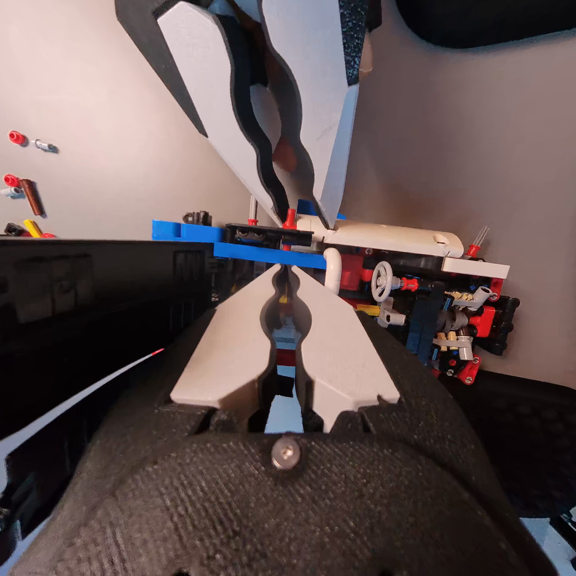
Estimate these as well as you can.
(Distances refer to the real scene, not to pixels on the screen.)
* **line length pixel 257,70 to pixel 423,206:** 13.9cm
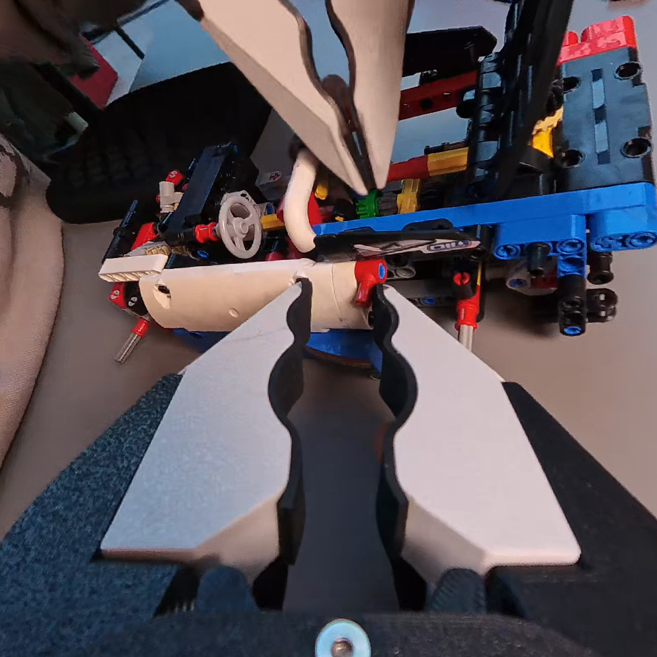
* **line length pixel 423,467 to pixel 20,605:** 5.7cm
